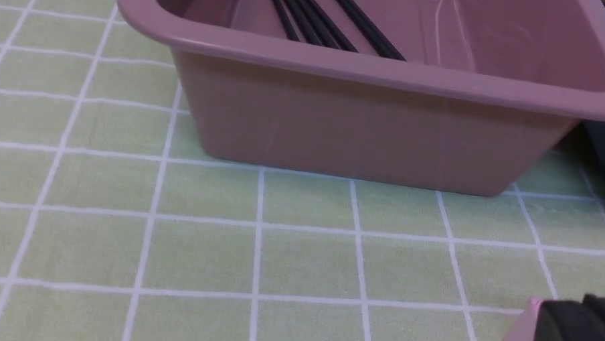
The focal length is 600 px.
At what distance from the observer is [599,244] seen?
0.309m

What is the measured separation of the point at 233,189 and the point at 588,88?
178mm

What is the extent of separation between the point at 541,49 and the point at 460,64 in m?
0.084

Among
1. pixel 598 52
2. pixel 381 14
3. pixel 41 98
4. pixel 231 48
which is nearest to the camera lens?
pixel 231 48

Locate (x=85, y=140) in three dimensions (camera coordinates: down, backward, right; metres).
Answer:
(-0.015, -0.312, -0.108)

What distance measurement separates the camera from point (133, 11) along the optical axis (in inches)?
9.35

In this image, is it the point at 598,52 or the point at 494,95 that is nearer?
the point at 494,95

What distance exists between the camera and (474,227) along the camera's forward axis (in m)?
0.306

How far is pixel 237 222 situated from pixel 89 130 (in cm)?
9.4

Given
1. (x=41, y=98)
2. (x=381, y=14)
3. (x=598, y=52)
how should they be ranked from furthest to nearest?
(x=381, y=14) > (x=41, y=98) > (x=598, y=52)

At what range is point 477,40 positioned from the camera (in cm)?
42.4

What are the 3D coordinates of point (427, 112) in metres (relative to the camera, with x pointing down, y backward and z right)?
(-0.025, -0.261, 0.055)

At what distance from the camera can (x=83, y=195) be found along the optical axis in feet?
0.937

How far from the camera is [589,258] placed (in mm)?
301

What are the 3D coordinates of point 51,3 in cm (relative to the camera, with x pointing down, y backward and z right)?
(-10.4, -39.6, -15.6)

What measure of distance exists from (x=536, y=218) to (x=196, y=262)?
0.589ft

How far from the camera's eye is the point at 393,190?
0.317 metres

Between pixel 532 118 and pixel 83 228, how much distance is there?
0.659ft

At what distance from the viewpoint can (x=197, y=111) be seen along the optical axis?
0.281m

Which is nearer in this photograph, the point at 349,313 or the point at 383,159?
the point at 349,313

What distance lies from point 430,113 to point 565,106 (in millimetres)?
55

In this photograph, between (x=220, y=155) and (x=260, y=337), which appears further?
(x=220, y=155)

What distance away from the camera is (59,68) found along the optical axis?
1.147ft
